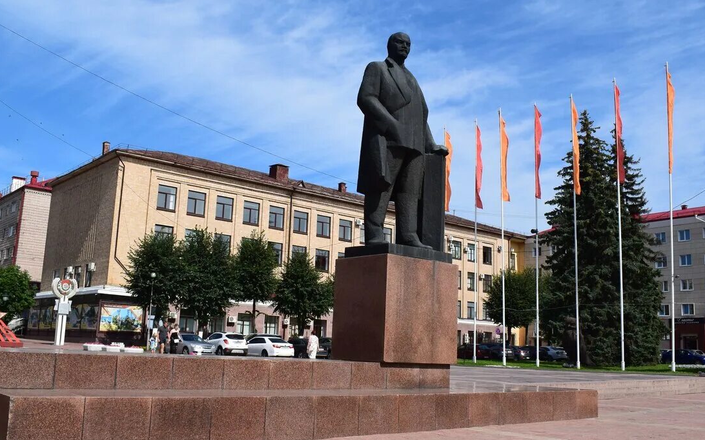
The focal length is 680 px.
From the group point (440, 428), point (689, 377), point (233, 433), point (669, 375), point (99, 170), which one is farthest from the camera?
point (99, 170)

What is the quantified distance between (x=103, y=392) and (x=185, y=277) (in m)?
33.6

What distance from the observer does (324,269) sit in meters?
51.5

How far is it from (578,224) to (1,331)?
30062mm

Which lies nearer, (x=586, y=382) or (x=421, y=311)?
(x=421, y=311)

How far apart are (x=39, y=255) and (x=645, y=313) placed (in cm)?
4828

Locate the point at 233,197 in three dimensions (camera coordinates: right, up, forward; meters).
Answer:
(-8.26, 1.54, 47.63)

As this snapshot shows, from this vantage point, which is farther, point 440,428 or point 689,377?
point 689,377

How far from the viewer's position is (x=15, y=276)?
47.2 m

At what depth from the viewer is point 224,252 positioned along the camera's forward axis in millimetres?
42118

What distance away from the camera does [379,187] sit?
10124 millimetres

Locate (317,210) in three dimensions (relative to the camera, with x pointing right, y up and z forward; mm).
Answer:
(-2614, 709, 51899)

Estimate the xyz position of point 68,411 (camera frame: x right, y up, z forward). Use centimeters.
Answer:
(-242, -163, 587)

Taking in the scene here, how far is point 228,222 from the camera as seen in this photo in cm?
4731

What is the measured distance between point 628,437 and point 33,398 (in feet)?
23.6

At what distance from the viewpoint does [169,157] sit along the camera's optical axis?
4553 centimetres

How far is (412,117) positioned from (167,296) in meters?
31.8

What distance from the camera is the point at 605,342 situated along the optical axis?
117 ft

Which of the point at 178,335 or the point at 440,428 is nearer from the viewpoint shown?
the point at 440,428

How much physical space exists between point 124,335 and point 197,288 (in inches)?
232

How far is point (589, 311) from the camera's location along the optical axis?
36.2 meters

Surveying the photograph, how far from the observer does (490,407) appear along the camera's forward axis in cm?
931

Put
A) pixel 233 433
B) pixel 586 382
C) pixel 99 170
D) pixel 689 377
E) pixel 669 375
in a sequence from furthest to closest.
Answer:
pixel 99 170 > pixel 669 375 > pixel 689 377 > pixel 586 382 > pixel 233 433
